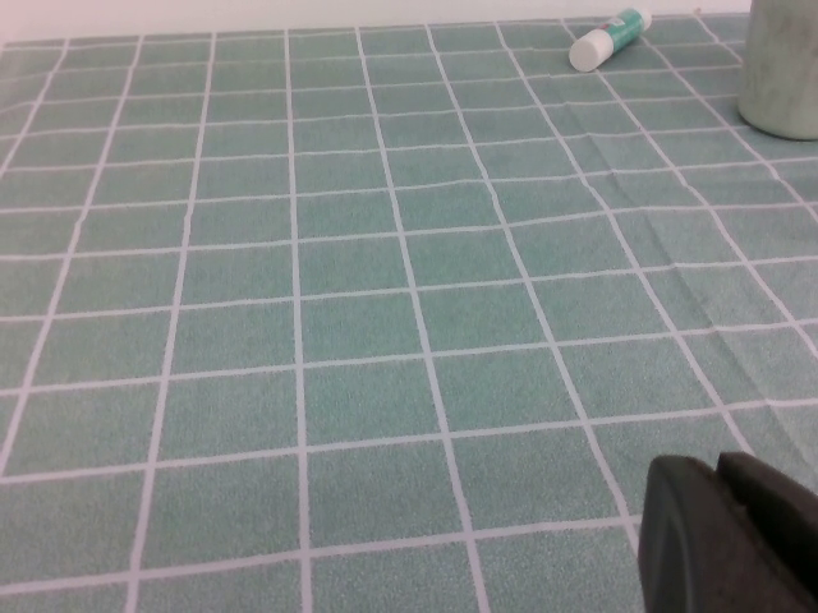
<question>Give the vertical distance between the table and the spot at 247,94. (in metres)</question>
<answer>0.000 meters</answer>
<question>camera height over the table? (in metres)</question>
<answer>0.201 meters</answer>
